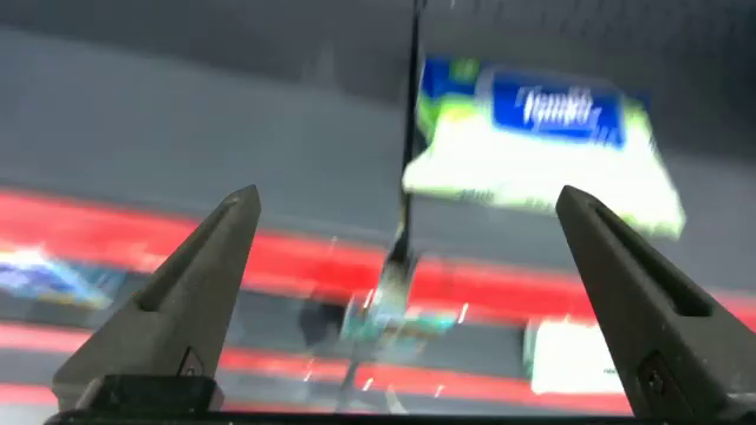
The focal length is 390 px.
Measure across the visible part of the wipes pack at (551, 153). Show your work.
True size ≈ 10.2 cm
Endpoints: (541, 211), (565, 77)
Size in the image = sqrt((565 - 541)^2 + (211 - 77)^2) = 136 px
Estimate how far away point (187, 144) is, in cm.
27.3
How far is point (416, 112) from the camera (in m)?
0.30
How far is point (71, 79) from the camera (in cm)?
28.8
